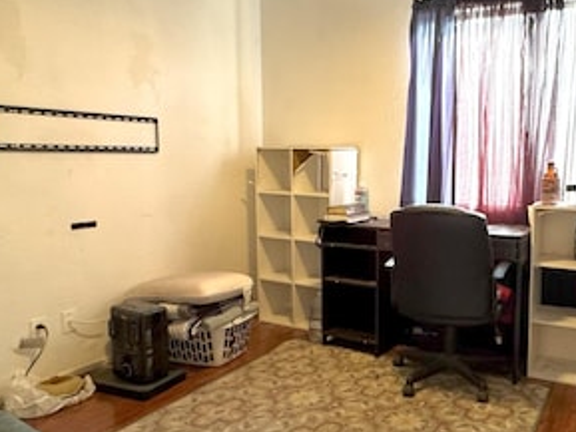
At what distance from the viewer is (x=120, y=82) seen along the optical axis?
352cm

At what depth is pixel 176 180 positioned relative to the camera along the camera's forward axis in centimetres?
389

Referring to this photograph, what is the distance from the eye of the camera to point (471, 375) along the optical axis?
2669 millimetres

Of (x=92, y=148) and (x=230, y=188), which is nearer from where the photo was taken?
(x=92, y=148)

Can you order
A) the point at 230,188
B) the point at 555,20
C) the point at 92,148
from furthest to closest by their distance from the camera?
the point at 230,188, the point at 92,148, the point at 555,20

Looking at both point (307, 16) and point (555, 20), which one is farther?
point (307, 16)

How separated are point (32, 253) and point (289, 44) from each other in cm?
220

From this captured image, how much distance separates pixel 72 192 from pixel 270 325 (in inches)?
64.6

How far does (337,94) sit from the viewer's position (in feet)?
12.7

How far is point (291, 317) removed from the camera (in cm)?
409

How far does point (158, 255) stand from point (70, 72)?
1225mm

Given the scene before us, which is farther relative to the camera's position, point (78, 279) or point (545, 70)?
point (78, 279)

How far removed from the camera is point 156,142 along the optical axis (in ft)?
12.3

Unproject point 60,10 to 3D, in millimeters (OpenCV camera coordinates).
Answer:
(-1156, -1124, 3209)

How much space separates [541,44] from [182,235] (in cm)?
271

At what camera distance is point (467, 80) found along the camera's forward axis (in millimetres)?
3124

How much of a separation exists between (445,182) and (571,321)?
1.18 meters

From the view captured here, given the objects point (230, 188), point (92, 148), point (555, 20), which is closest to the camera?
point (555, 20)

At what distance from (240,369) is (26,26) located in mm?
2166

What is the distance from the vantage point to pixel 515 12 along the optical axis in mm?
2920

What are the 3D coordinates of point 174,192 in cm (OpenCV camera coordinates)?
(-70, -17, 388)

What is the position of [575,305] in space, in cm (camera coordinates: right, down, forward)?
(171, 54, 279)

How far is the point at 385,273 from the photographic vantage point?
3279mm
